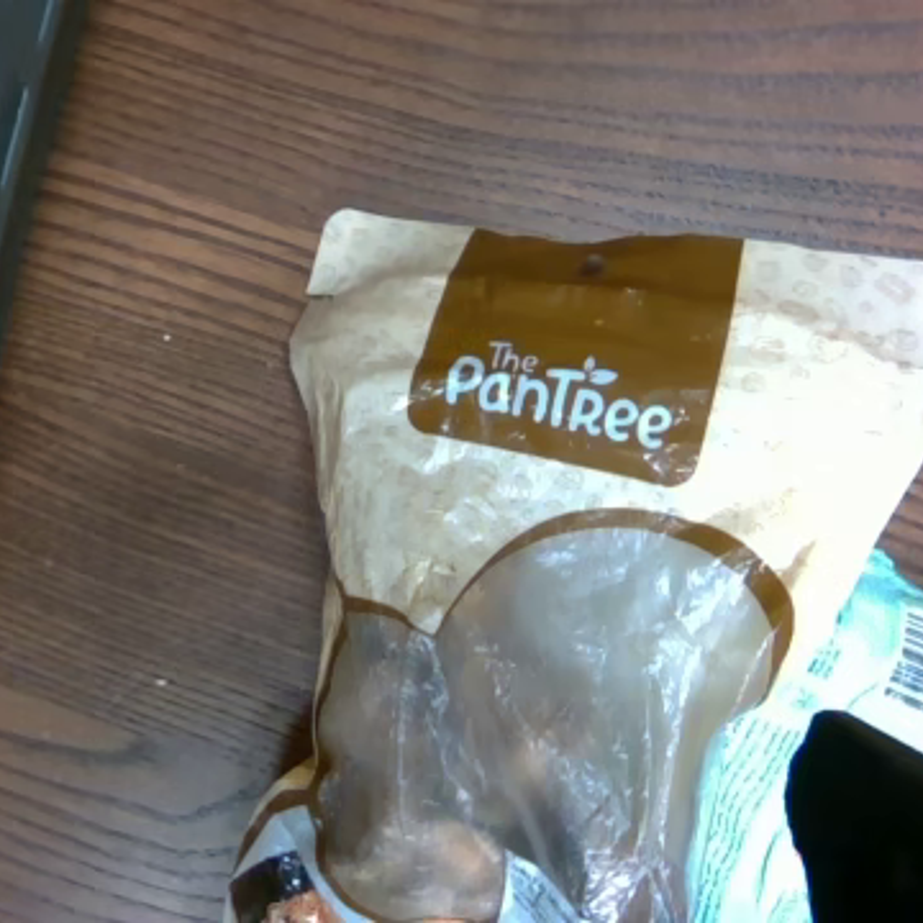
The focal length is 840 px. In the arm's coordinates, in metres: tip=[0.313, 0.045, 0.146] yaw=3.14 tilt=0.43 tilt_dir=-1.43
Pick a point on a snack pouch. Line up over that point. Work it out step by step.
Snack pouch: pixel (621, 588)
Going straight down, the gripper lands at: (369, 588)
Offset right in the picture ≈ 0.058 m
Offset up in the picture ≈ 0.002 m
Picture right, in the arm's axes = (cos(yaw), sin(yaw)) = (cos(3.14), sin(3.14)) = (-1.000, 0.002)
Picture up, in the arm's axes = (-sin(yaw), cos(yaw)) = (-0.002, -1.000)
Move = offset right × picture right + offset up × picture up = 0.058 × (-1.000, 0.002) + 0.002 × (-0.002, -1.000) = (-0.058, -0.002) m
New position = tip + move = (0.313, 0.045) + (-0.058, -0.002) = (0.255, 0.043) m
Length of the move = √((-0.058)² + (-0.002)²) = 0.058 m
Already lined up (within 0.02 m)? 0.058 ≥ 0.02, so no
